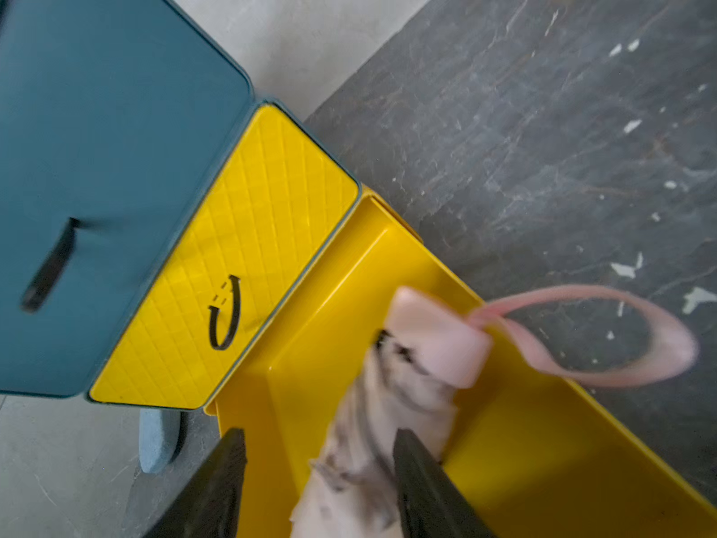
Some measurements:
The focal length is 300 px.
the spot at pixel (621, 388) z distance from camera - 5.7 inches
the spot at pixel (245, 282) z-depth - 6.5 inches
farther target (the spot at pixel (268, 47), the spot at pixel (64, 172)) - the spot at pixel (268, 47)
